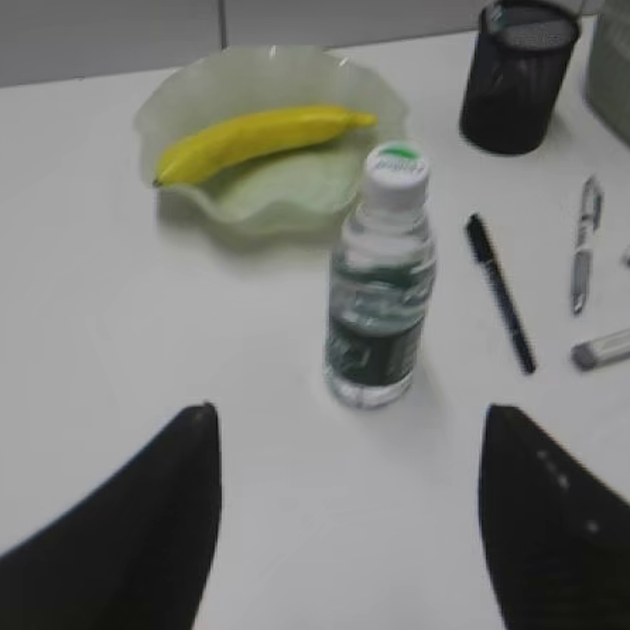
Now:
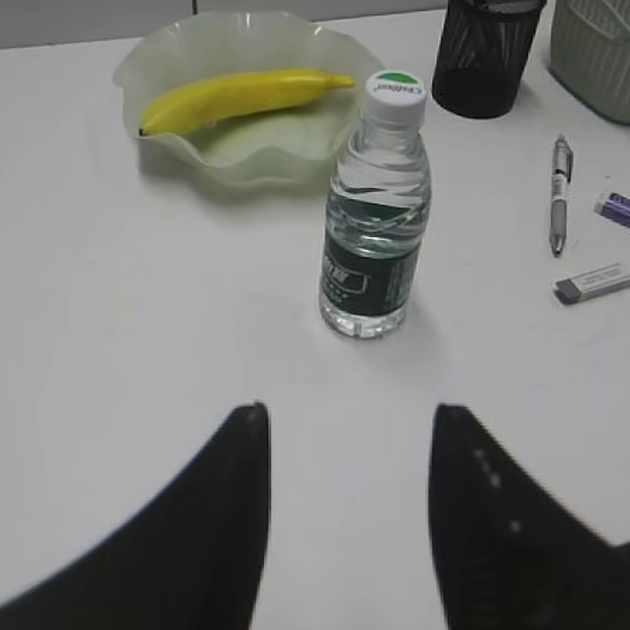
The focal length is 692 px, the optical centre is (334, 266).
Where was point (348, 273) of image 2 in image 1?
[349, 345]
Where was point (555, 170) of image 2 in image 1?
[582, 216]
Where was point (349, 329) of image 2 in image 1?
[352, 398]
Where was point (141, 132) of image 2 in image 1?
[156, 182]
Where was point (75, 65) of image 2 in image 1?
[102, 100]
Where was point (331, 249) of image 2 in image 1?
[333, 319]
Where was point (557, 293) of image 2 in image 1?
[573, 358]
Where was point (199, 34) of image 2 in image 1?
[222, 73]
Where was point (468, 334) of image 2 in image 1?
[477, 400]
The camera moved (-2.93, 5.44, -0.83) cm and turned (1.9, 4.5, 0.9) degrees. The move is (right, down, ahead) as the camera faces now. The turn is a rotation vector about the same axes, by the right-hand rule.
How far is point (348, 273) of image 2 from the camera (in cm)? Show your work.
Match in image 1: (349, 345)
Lens distortion: small
Without the rotation = (349, 345) rotated by (-1.9, -4.5, -0.9) degrees = (296, 369)
Parallax in y = 369 − 273 = 96 px
Pixels from centre = 369 − 266 = 103 px
Depth = (focal length × move down − pixels from centre × move ahead) ÷ parallax = (692 × 5.44 − 103 × (-0.83)) ÷ 96 = (3764.48 − (-85.49)) ÷ 96 = 3849.97 ÷ 96 = 40.1 cm
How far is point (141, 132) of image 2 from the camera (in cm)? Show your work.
Match in image 1: (156, 182)
Lens distortion: small
Without the rotation = (156, 182) rotated by (-1.9, -4.5, -0.9) degrees = (96, 207)
Parallax in y = 207 − 132 = 75 px
Pixels from centre = 207 − 266 = -59 px
Depth = (focal length × move down − pixels from centre × move ahead) ÷ parallax = (692 × 5.44 − (-59) × (-0.83)) ÷ 75 = (3764.48 − 48.97) ÷ 75 = 3715.51 ÷ 75 = 49.5 cm
